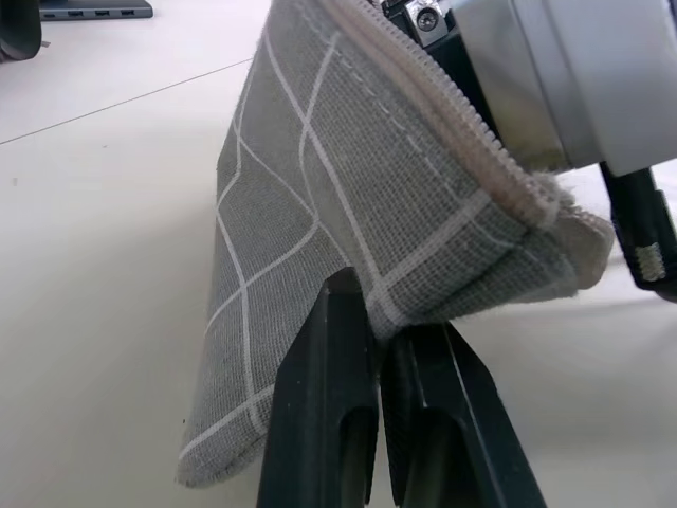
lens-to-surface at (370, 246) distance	72 mm
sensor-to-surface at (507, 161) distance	57 mm
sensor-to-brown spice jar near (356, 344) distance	not in view
